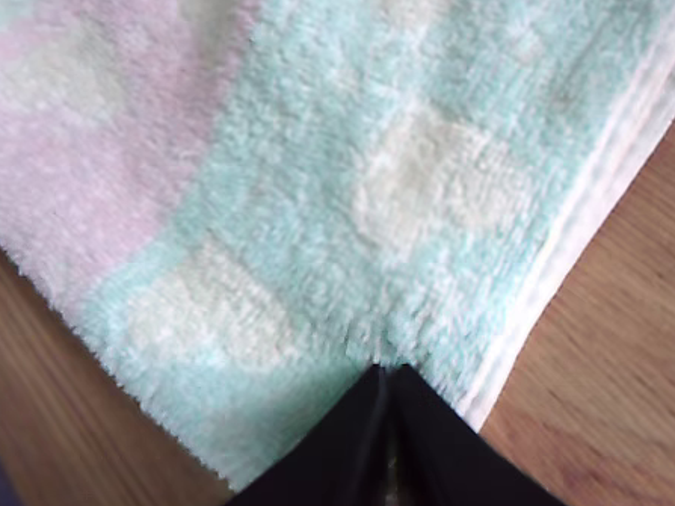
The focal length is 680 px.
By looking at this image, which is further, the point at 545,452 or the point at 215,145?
the point at 215,145

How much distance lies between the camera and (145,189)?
16.1 cm

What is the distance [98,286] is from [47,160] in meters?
0.039

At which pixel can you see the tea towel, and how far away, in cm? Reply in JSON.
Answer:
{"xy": [340, 103], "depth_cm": 14.0}

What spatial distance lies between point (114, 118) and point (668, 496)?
0.475ft

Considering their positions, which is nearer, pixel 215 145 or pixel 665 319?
pixel 665 319

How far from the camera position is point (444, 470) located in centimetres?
8.9

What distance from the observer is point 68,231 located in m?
0.165

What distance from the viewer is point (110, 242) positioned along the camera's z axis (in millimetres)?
160

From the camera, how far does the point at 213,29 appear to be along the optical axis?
0.527 ft

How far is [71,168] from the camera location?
6.73 inches

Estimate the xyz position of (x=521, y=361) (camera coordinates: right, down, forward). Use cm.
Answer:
(3.5, 2.1, 12.8)

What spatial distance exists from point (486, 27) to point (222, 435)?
0.097 meters

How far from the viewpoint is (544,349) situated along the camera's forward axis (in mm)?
127

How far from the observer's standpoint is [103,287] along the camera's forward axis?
0.157 metres

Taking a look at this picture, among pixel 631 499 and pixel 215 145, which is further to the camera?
pixel 215 145

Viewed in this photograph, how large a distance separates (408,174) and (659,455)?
67 millimetres

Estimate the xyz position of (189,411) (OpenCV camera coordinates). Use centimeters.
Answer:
(-3.0, 3.2, 14.3)
